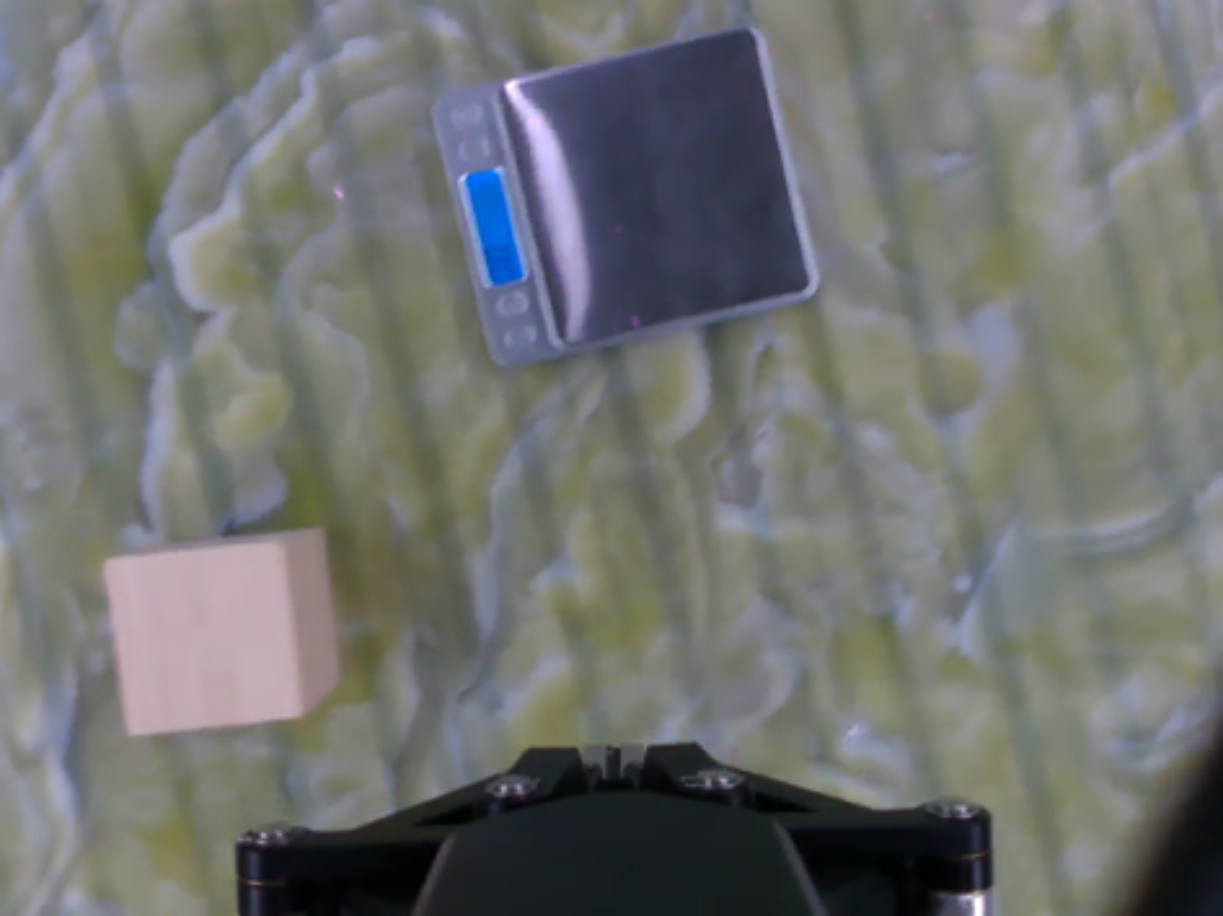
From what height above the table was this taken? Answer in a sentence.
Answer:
It's 45.5 cm up.
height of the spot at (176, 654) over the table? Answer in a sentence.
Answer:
It's 5.9 cm up.
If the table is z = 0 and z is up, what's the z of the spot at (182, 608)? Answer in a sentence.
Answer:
Its height is 5.9 cm.
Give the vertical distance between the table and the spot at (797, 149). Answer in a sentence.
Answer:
It's 0.0 cm up.
